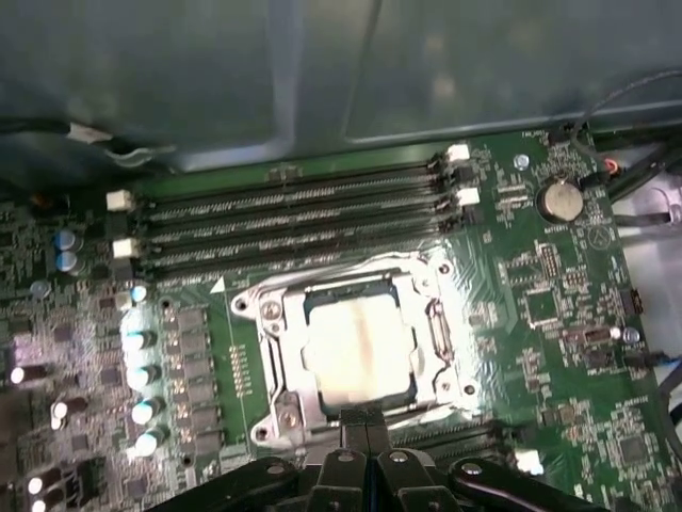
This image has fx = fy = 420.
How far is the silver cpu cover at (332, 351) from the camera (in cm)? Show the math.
True span ≈ 8.4 cm
Opposite edges: (263, 365), (449, 329)
Span in pixels = √((449 − 263)² + (365 − 329)²) = 189 px
Depth = focal length × true span / span in pixels = 420 × 8.4 / 189 = 18.7 cm
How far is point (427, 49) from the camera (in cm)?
13.3
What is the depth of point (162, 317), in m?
0.18
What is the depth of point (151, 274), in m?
0.17
